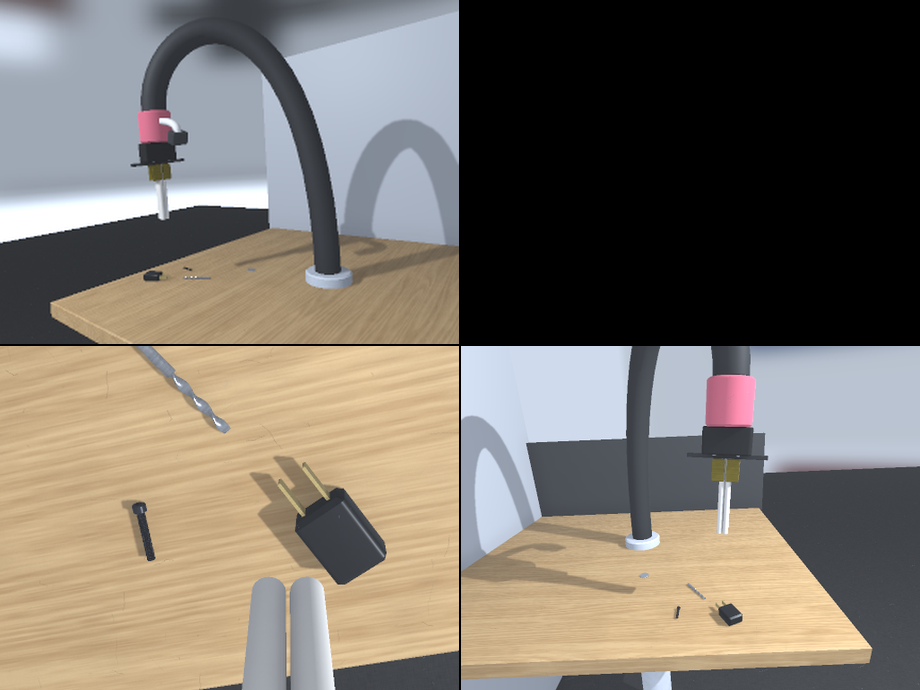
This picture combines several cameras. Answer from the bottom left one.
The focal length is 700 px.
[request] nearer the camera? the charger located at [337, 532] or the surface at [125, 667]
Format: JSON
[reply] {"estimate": "charger located at [337, 532]"}
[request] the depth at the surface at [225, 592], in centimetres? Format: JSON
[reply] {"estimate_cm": 32.7}
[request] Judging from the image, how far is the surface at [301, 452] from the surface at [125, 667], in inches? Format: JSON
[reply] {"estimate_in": 5.5}
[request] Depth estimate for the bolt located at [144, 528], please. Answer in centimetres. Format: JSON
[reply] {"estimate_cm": 31.4}
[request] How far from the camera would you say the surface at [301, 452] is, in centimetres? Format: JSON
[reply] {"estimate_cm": 29.6}
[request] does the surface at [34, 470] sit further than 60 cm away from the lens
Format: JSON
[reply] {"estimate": false}
